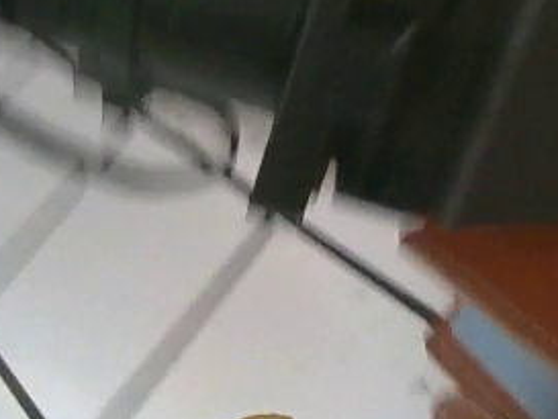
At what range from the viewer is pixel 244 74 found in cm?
16.1

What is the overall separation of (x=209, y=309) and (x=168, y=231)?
0.041m

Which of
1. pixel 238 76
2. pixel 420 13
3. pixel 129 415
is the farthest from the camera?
pixel 129 415

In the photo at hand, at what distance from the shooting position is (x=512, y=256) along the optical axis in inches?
6.38

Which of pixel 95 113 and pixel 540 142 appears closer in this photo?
pixel 540 142

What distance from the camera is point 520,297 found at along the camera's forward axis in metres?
0.153

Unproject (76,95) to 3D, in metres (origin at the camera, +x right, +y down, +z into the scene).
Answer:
(-0.086, -0.050, 0.367)

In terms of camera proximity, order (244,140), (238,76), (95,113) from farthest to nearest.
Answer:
1. (95,113)
2. (244,140)
3. (238,76)

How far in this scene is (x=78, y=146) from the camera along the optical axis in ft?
1.155

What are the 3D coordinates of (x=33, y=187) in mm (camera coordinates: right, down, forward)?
(-99, -10, 354)

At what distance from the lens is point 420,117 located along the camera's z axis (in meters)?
0.154

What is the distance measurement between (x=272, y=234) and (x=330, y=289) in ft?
0.109

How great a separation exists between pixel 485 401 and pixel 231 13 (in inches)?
3.55

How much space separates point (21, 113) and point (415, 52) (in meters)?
0.281

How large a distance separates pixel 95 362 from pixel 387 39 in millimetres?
185

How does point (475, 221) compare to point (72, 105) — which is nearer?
point (475, 221)

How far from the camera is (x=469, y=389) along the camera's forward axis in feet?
0.534

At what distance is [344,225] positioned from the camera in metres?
0.253

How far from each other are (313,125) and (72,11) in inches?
2.13

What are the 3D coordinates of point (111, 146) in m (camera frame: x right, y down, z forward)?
(-0.066, -0.026, 0.340)

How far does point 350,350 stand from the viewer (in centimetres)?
23.0

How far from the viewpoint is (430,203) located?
0.531 feet

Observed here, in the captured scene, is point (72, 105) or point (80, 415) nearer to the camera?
point (80, 415)
